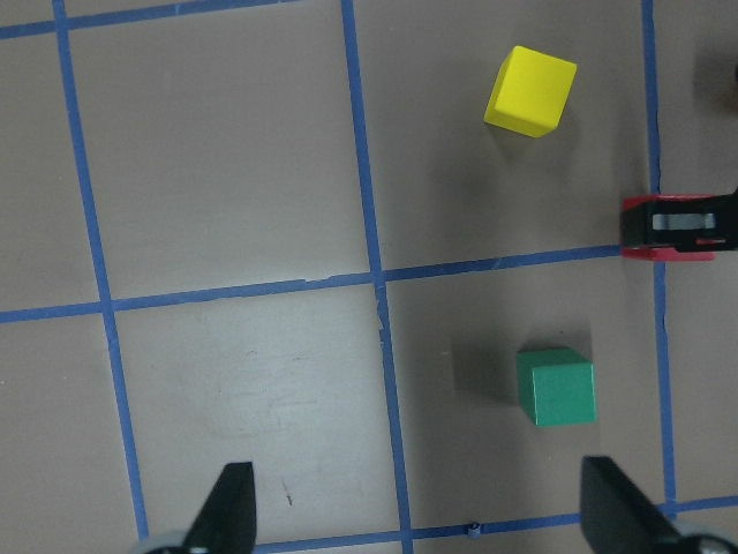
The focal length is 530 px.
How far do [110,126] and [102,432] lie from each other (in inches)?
10.64

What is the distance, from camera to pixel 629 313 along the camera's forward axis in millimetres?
463

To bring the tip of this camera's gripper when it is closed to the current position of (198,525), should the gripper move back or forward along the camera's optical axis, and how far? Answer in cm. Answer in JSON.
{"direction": "back", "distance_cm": 4.7}

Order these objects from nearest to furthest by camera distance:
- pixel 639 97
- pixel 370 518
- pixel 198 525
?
pixel 198 525 < pixel 639 97 < pixel 370 518

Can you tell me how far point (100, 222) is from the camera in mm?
462

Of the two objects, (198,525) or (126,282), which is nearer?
(198,525)

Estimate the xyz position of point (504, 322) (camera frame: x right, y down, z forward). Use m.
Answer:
(0.115, 0.038, 0.466)

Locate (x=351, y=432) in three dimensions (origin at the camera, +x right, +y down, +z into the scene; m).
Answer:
(-0.019, 0.137, 0.479)

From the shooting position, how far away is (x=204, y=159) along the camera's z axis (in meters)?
0.455

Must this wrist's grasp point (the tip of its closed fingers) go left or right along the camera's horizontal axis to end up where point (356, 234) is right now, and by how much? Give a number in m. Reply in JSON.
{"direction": "left", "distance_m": 0.026}

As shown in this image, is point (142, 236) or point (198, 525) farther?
point (142, 236)

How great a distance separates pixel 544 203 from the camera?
455 mm

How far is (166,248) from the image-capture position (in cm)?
46.4

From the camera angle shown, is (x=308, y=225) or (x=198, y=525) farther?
(x=308, y=225)

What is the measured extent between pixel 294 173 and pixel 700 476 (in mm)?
449

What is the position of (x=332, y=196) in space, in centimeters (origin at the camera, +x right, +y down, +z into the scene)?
(-3.4, -7.0, 45.7)

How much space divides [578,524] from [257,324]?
341 mm

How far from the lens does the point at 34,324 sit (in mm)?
473

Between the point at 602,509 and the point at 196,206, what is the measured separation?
0.407m

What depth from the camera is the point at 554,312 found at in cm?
46.4

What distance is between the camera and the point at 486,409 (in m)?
0.474

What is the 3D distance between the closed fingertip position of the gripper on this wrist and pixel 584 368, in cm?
30.2

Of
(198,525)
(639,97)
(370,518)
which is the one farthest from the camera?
(370,518)

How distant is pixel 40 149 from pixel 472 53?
1.228 feet

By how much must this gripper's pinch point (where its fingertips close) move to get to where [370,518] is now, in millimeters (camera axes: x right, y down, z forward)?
(-14, 161, 327)

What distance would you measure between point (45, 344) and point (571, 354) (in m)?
0.458

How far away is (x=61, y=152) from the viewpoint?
45.6 cm
